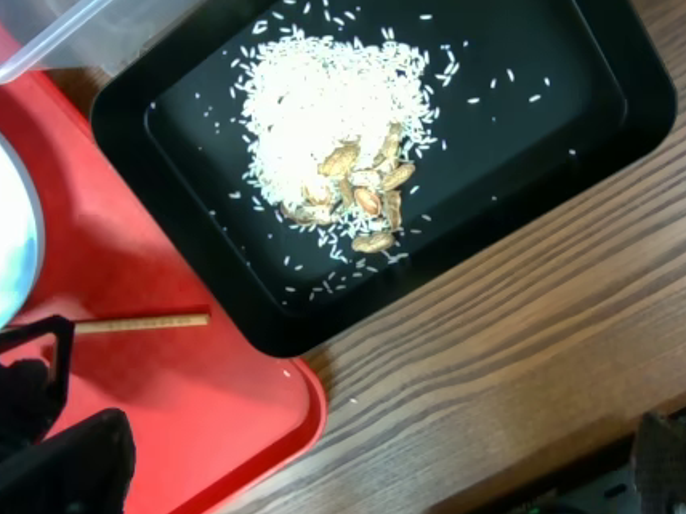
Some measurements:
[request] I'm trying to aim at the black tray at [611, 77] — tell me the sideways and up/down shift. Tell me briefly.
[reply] 12.7 cm right and 3.7 cm up, roughly.
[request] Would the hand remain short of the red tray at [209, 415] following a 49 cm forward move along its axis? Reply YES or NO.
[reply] NO
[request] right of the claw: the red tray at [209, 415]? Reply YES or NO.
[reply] NO
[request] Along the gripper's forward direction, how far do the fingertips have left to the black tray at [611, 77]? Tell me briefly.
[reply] 23.1 cm or so.
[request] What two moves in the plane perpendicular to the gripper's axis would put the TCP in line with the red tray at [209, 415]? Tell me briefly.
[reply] The gripper should go 12.8 cm left and 20.0 cm down.
